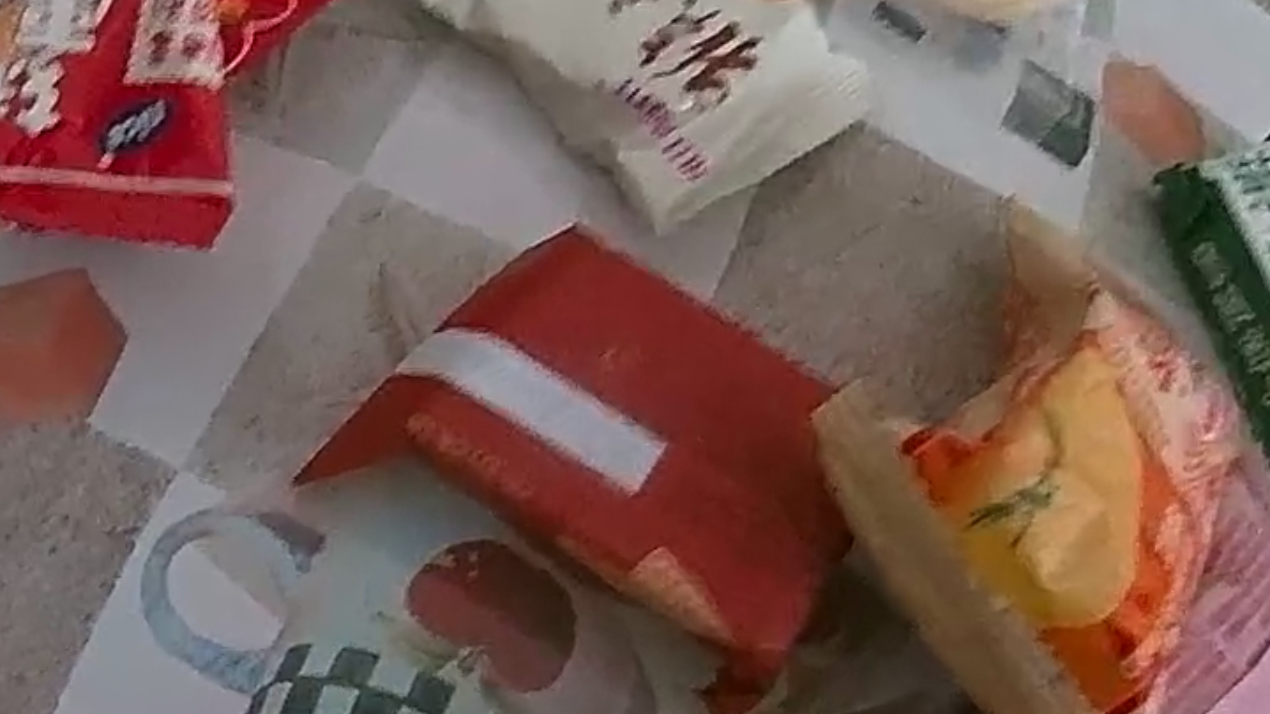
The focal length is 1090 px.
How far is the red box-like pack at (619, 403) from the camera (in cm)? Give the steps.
Actual span ≈ 4.2 cm
Edges: (556, 548), (672, 284)
Span in the image = √((672 − 556)² + (548 − 284)²) = 288 px
Distance from the camera = focal length × actual span / span in the image = 1090 × 4.2 / 288 = 15.9 cm
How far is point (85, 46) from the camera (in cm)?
14.7
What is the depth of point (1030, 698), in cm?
12.5
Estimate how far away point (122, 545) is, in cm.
16.6
